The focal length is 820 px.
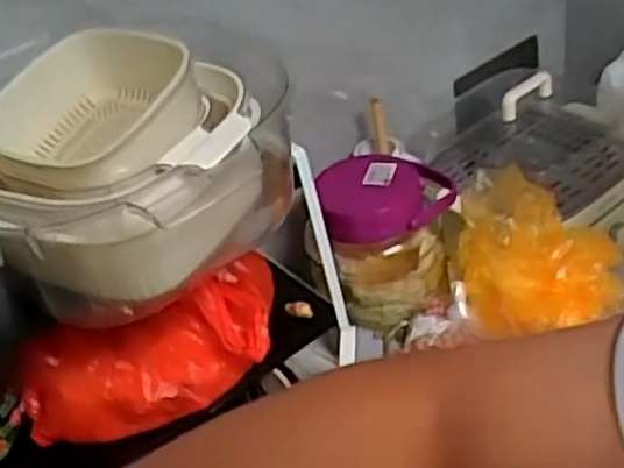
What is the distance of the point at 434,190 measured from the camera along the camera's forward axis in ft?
3.08

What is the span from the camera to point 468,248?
87.8 centimetres

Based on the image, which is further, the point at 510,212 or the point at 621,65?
the point at 621,65

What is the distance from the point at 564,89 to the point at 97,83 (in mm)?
679

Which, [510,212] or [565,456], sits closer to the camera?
[565,456]

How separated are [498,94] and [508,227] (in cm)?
33.2

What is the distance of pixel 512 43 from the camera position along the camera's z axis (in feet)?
3.87

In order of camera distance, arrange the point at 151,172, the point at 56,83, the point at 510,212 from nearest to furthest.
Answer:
the point at 151,172, the point at 56,83, the point at 510,212

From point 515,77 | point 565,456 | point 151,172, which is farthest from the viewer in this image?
point 515,77

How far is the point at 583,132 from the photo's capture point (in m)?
1.07

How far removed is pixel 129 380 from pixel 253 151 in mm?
273

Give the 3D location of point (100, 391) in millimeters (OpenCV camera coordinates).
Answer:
(-183, 137, 714)

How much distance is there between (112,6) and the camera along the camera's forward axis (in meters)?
0.82

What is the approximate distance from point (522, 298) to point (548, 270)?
1.90 inches

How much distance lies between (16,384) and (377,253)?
378 millimetres

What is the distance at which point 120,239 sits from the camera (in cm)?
55.6

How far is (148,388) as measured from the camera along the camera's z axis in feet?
2.38

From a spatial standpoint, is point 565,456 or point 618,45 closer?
point 565,456

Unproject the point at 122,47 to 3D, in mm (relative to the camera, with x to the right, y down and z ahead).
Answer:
(-149, -147, 646)

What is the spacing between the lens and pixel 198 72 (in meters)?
0.66

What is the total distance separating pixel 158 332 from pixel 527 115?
1.928ft

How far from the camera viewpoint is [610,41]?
1.16m

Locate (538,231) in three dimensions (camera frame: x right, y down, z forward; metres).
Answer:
(0.235, -0.003, 0.852)
